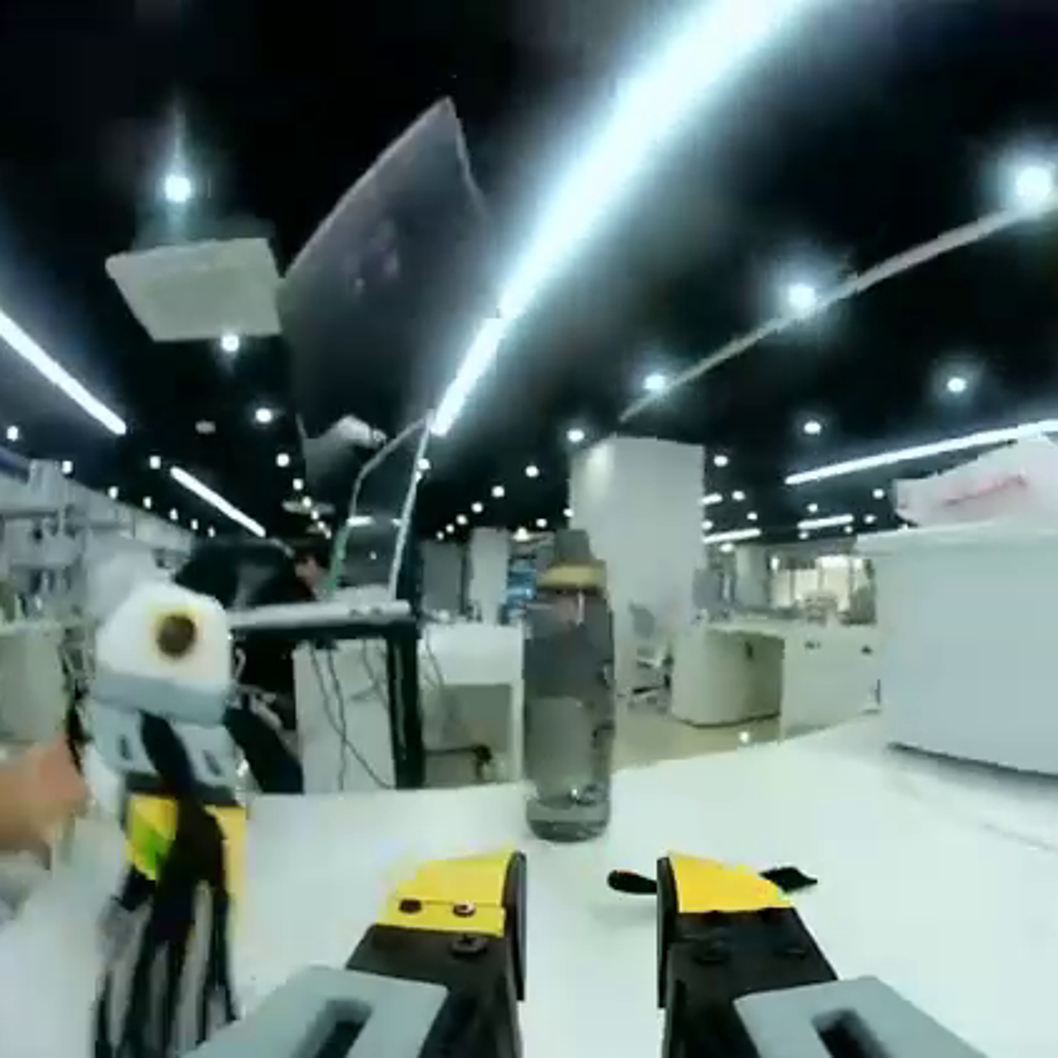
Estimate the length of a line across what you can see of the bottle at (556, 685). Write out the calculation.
Actual size ≈ 6.9 cm
Endpoints: (525, 685), (612, 685)
Size in the image = 612 - 525 = 87 px
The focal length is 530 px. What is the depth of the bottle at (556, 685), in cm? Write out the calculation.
Depth = focal length × actual size / size in the image = 530 × 6.9 / 87 = 42.0 cm
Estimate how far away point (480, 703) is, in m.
2.010
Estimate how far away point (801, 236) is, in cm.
230.9
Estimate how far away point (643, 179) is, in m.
2.014
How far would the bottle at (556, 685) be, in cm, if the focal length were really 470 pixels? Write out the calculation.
Depth = focal length × actual size / size in the image = 470 × 6.9 / 87 = 37.3 cm
